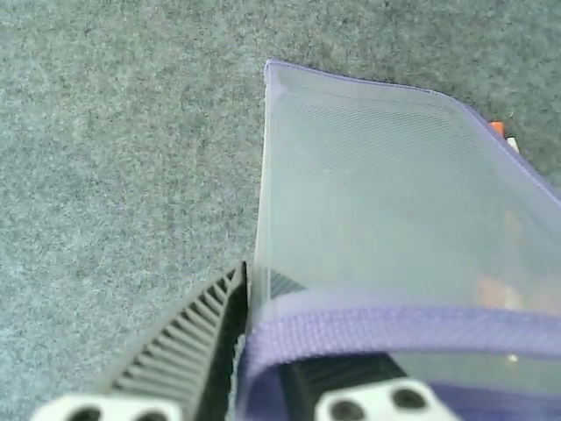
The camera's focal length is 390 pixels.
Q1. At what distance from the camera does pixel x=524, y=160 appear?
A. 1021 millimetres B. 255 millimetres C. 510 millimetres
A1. B. 255 millimetres

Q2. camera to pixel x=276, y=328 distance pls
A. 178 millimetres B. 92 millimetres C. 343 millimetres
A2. B. 92 millimetres

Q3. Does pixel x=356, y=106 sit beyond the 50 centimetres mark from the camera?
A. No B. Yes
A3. A. No

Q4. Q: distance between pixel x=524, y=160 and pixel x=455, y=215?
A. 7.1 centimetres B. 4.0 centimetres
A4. A. 7.1 centimetres

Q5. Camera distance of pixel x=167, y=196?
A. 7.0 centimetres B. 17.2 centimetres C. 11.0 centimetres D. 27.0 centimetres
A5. D. 27.0 centimetres

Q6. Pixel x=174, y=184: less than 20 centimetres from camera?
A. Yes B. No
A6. B. No

